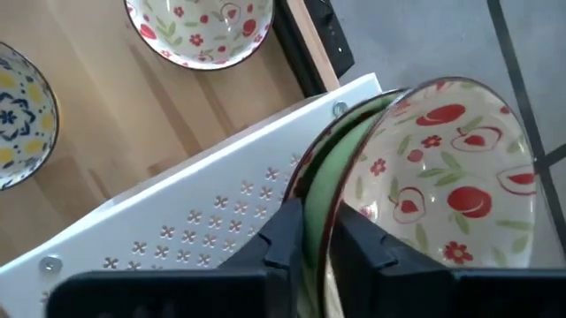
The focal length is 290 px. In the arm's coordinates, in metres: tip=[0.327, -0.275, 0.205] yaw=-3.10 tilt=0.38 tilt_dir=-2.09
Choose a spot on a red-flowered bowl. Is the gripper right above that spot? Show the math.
Red-flowered bowl: pixel (205, 34)
Where the gripper would land: (286, 187)
Error right in the picture ~ -0.053 m
Error up in the picture ~ 0.135 m
Picture right, in the arm's axes = (cos(yaw), sin(yaw)) = (cos(-3.10), sin(-3.10)) = (-0.999, -0.042)
Picture up, in the arm's axes = (-sin(yaw), cos(yaw)) = (0.042, -0.999)
Move = error right * picture right + error up * picture up = -0.053 * (-0.999, -0.042) + 0.135 * (0.042, -0.999) = (0.059, -0.133) m
Target = tip + move = (0.327, -0.275) + (0.059, -0.133) = (0.386, -0.408) m
Distance to move = sqrt(0.059**2 + (-0.133)**2) = 0.145 m
Lined up (within 0.02 m)? 0.145 >= 0.02, so no
